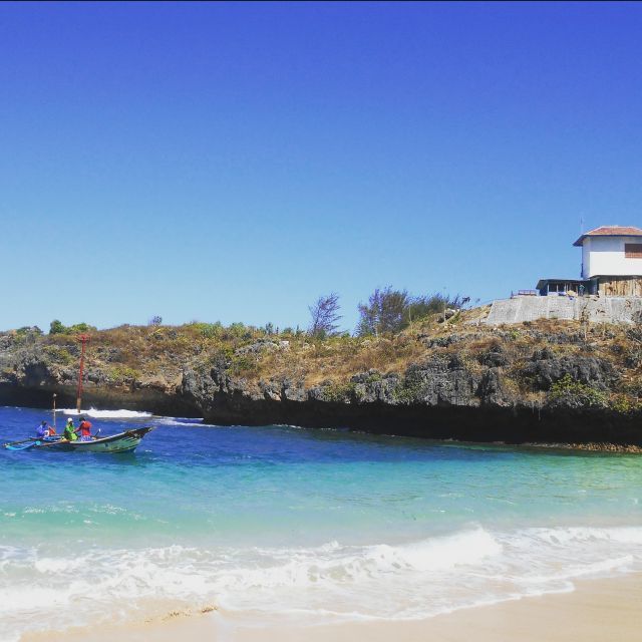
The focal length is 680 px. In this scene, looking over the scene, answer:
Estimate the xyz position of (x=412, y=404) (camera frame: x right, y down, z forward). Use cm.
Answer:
(486, 443, 3575)

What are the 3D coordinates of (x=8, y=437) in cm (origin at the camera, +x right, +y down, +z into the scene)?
(-1579, 591, 3416)

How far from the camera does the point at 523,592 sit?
38.1 feet

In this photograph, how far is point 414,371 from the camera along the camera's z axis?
36.1 meters

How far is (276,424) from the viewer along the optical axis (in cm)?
4347

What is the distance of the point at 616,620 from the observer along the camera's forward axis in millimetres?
10320

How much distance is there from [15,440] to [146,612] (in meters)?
24.1

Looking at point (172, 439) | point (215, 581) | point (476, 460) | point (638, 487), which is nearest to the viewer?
point (215, 581)

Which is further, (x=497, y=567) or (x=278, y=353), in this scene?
(x=278, y=353)

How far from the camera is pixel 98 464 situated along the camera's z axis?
24094mm

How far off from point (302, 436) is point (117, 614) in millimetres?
26072

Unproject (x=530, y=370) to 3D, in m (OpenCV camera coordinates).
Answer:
(10.38, 2.46, 33.53)

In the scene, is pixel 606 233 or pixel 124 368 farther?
pixel 124 368

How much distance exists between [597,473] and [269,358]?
24.7 m

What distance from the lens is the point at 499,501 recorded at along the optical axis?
18891 millimetres

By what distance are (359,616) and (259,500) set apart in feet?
26.2

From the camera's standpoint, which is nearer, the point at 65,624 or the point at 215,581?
the point at 65,624

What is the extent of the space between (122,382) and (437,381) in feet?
98.5

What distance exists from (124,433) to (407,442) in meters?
14.0

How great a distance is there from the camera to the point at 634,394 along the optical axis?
31.4 metres

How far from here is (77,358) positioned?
56.8 metres

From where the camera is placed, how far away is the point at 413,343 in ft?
133

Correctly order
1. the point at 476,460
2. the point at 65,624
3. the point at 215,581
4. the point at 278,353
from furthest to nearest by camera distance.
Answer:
the point at 278,353 → the point at 476,460 → the point at 215,581 → the point at 65,624
